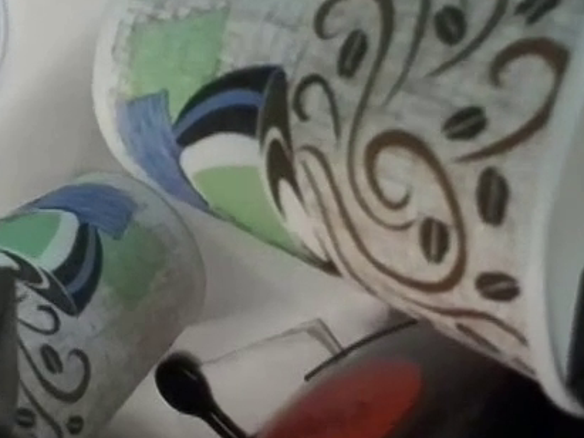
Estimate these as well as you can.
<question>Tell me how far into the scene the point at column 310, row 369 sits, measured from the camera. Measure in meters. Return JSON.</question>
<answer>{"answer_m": 0.333}</answer>
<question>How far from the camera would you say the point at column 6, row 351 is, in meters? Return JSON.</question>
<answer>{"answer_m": 0.135}</answer>
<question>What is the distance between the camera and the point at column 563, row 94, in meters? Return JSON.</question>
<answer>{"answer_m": 0.153}</answer>
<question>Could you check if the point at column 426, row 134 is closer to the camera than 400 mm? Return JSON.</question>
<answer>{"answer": true}</answer>
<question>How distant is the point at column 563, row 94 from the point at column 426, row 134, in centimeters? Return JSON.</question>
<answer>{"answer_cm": 2.3}</answer>
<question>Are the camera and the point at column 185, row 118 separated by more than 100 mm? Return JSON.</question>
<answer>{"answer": true}</answer>
